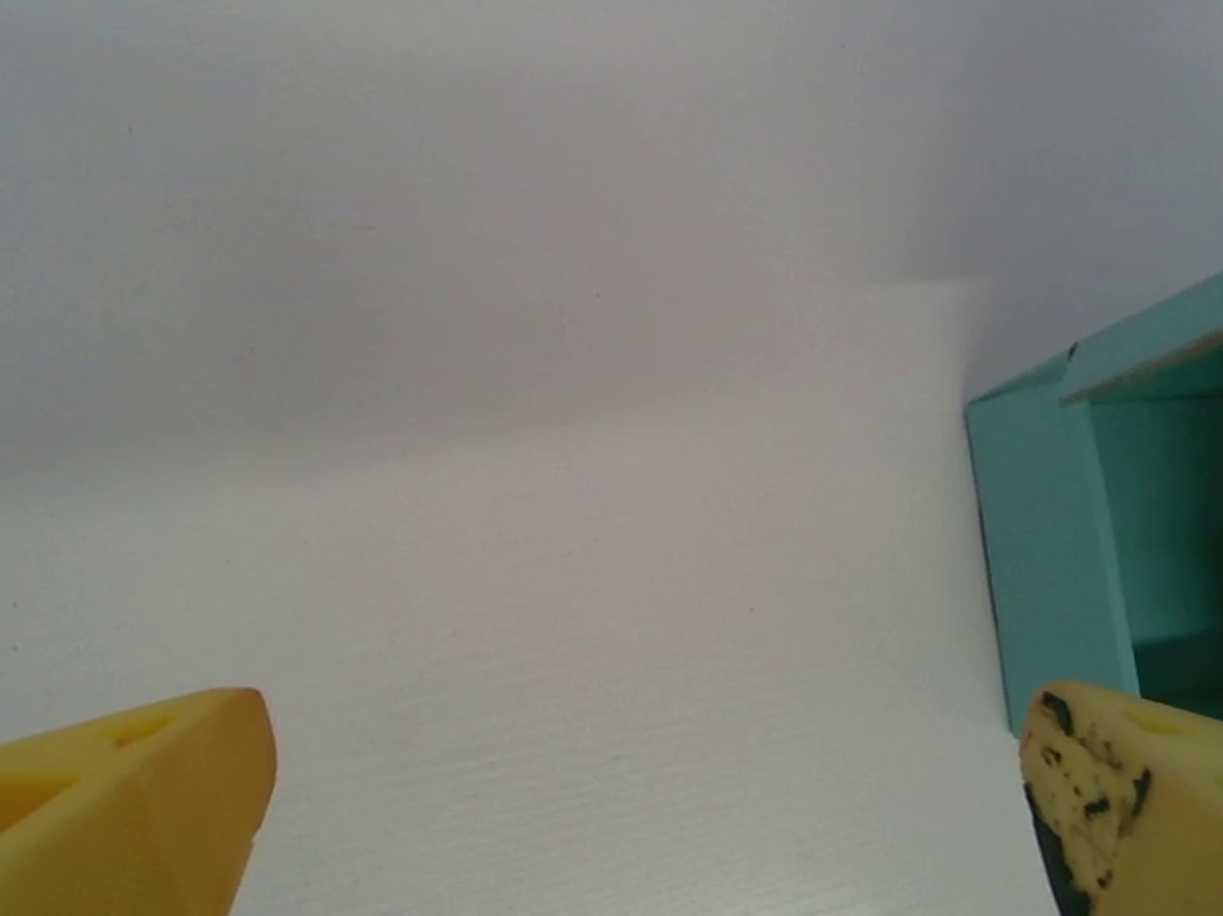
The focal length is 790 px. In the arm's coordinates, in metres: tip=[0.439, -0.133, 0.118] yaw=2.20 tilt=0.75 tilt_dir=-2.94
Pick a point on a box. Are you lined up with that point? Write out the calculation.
Box: at (1131, 454)
Going straight down, the gripper lands at: (497, 662)
Gap right in the image ≈ 0.202 m
Gap up in the image ≈ 0.061 m
Image right, in the arm's axes = (cos(yaw), sin(yaw)) = (cos(2.20), sin(2.20)) = (-0.589, 0.808)
Image up, in the arm's axes = (-sin(yaw), cos(yaw)) = (-0.808, -0.589)
Move = gap right · image right + gap up · image up = 0.202 · (-0.589, 0.808) + 0.061 · (-0.808, -0.589) = (-0.168, 0.127) m
Goal = tip + move = (0.439, -0.133) + (-0.168, 0.127) = (0.271, -0.006) m
Distance to move = √((-0.168)² + 0.127²) = 0.211 m
Lined up (within 0.02 m)? 0.211 ≥ 0.02, so no
